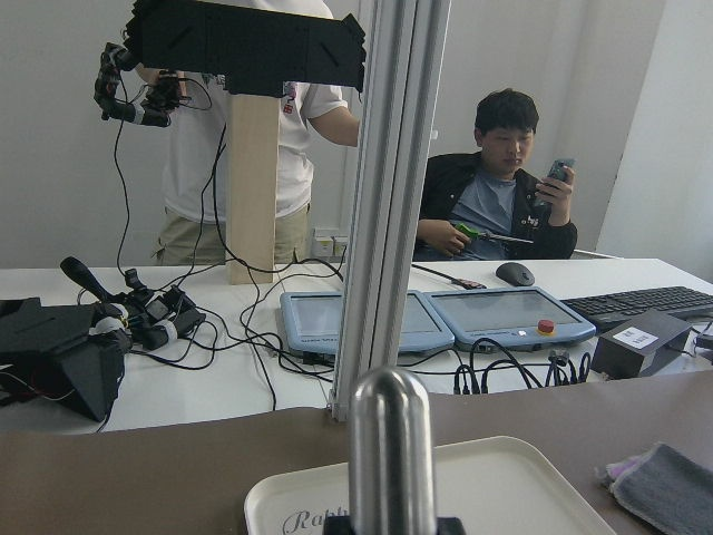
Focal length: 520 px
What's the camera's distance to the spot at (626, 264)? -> Roughly 59.5 inches.
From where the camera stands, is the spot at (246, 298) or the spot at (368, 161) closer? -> The spot at (368, 161) sits closer.
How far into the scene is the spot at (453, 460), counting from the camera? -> The depth is 21.0 inches.
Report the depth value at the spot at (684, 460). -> The spot at (684, 460) sits about 21.8 inches away.
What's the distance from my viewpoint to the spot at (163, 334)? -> 33.8 inches from the camera.
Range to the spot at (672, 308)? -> The depth is 46.8 inches.
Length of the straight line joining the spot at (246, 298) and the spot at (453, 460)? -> I get 25.4 inches.
